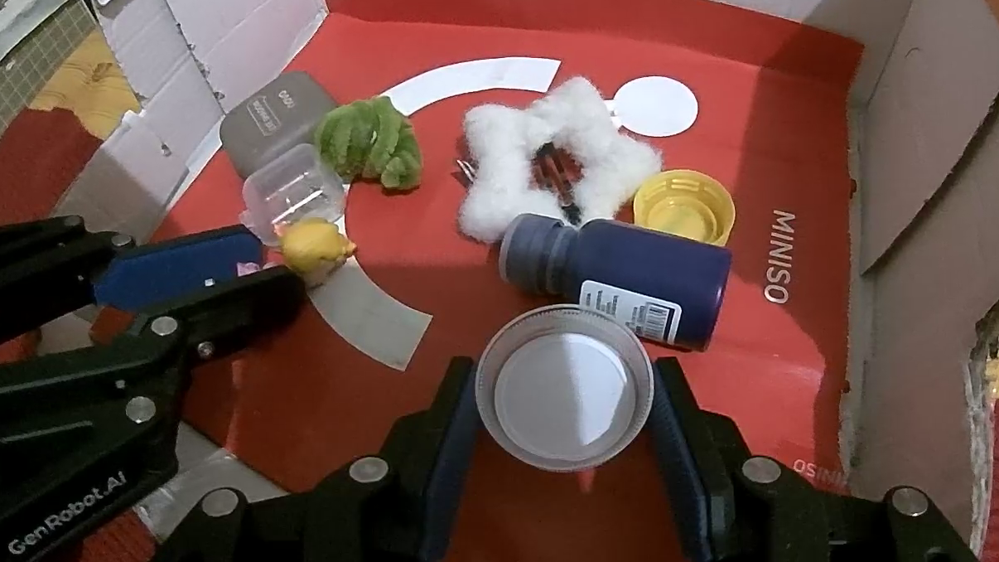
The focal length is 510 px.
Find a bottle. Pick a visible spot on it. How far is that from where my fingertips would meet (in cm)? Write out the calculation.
Where the fingertips would meet: pixel (566, 386), depth ≈ 12.9 cm
Bottle: pixel (663, 283), depth ≈ 12.3 cm
Ahead = object depth - fingertip depth = 12.3 - 12.9 = -0.6 cm
Right of the fingertips ≈ 2.4 cm
Down from the fingertips ≈ -2.7 cm
Distance = sqrt(ahead^2 + right^2 + down^2) = sqrt((-0.6)^2 + 2.4^2 + (-2.7)^2) = 3.7 cm
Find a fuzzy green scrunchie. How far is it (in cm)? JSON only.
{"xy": [364, 138], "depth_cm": 15.8}
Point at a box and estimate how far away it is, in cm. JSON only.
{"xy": [967, 59], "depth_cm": 9.8}
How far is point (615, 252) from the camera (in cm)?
12.7
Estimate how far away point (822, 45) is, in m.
0.172
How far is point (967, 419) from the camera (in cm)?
7.6
